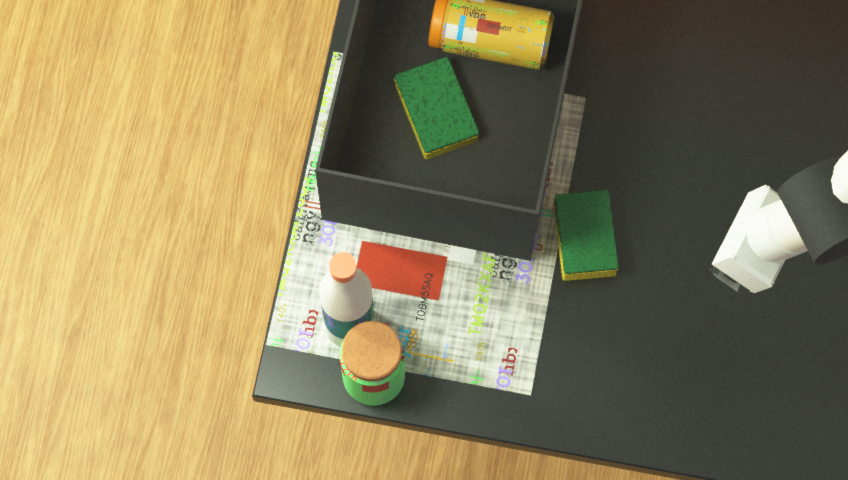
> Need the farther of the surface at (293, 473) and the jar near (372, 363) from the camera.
surface at (293, 473)
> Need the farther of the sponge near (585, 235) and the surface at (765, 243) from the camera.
sponge near (585, 235)
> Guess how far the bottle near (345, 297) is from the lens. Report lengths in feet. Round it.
7
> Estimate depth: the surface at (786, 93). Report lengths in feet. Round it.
8
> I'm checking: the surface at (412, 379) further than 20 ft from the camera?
nope
